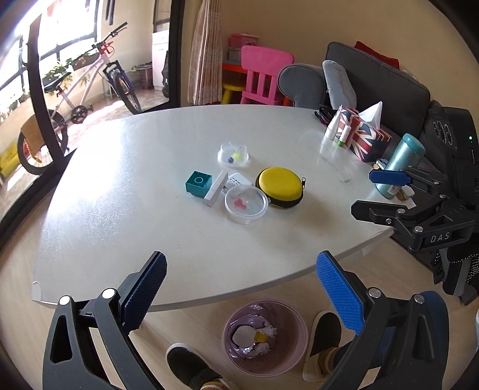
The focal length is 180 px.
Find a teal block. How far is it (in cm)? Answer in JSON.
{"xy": [198, 184], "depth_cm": 27.5}
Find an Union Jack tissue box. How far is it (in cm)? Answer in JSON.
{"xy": [368, 142], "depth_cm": 39.8}
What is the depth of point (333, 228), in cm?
27.4
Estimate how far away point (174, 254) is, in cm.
21.8
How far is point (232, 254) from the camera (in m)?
0.23
